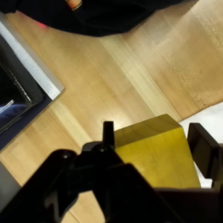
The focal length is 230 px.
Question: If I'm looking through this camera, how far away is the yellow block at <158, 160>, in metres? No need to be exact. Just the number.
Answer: 0.15

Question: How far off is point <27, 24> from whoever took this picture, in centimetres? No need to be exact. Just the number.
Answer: 32

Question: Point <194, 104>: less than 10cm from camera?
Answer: No.

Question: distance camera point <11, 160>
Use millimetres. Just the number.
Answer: 429

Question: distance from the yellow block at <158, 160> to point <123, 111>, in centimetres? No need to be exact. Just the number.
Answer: 17

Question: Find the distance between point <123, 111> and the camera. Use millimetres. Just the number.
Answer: 316

